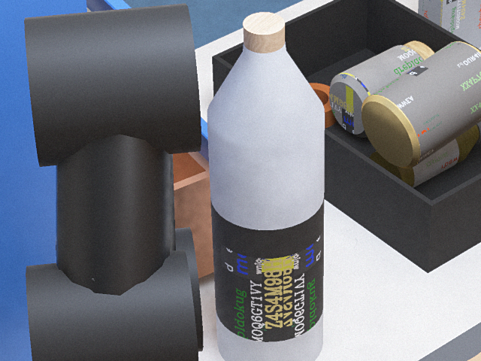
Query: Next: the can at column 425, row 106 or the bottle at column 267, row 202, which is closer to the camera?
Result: the bottle
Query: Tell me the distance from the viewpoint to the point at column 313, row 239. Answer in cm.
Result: The camera is 130cm from the point at column 313, row 239.
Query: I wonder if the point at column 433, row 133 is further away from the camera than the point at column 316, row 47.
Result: No
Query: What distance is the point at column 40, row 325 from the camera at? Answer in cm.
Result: I'd estimate 95cm.
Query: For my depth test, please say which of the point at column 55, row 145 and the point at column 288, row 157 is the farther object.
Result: The point at column 288, row 157, by depth.
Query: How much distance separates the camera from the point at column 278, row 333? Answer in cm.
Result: It's 134cm away.
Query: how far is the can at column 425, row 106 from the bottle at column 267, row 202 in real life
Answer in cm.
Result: That's roughly 26cm.
